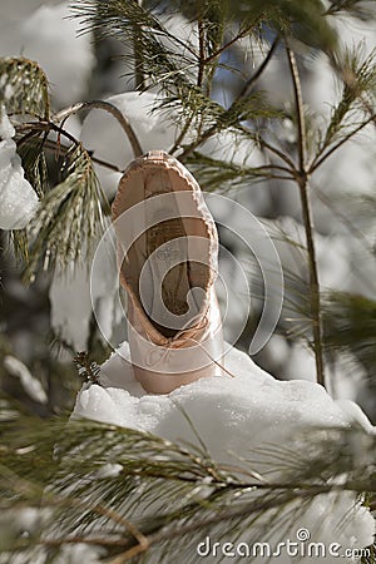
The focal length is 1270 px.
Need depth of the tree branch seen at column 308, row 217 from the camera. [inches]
58
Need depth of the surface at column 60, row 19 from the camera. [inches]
63
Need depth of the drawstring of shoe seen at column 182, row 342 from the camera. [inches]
43
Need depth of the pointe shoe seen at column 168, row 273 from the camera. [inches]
45
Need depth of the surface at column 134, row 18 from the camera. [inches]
46
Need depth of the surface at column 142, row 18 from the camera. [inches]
46
